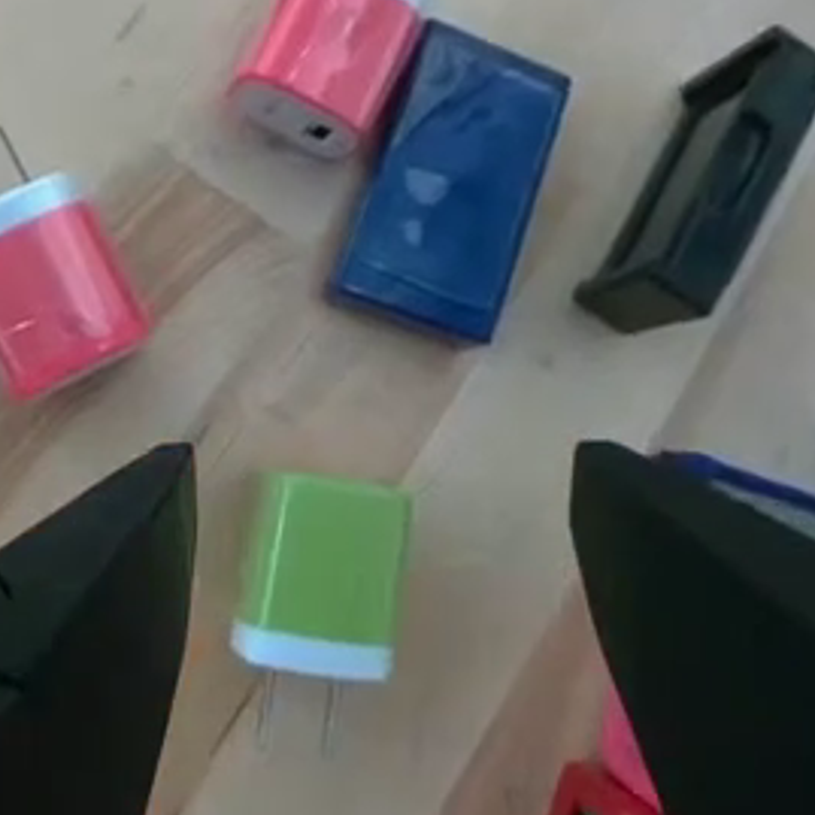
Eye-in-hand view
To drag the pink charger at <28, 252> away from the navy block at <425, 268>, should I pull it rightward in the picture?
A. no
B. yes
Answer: A
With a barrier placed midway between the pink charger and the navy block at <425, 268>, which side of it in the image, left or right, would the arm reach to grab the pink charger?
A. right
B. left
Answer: B
